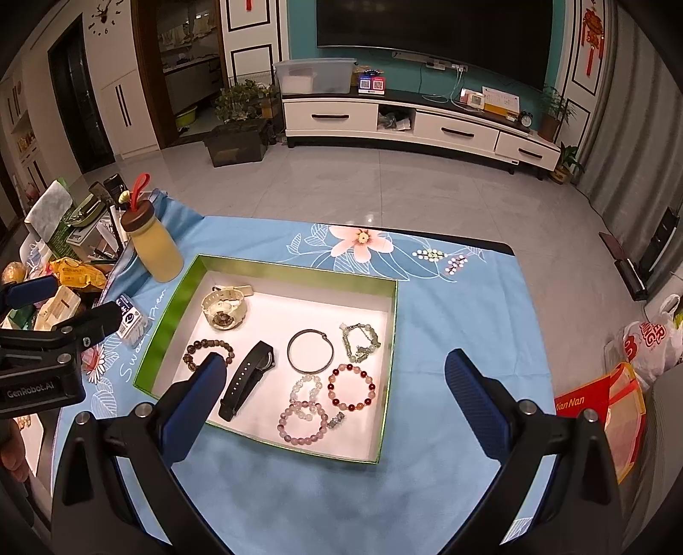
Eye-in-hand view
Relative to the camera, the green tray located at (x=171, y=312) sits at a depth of 29 cm.
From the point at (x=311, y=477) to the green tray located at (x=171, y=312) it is 26 cm.
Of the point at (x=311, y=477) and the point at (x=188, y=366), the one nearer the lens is the point at (x=311, y=477).
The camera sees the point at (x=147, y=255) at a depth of 35 cm.
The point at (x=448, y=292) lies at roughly 38 cm from the camera.
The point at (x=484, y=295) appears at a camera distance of 38 cm.
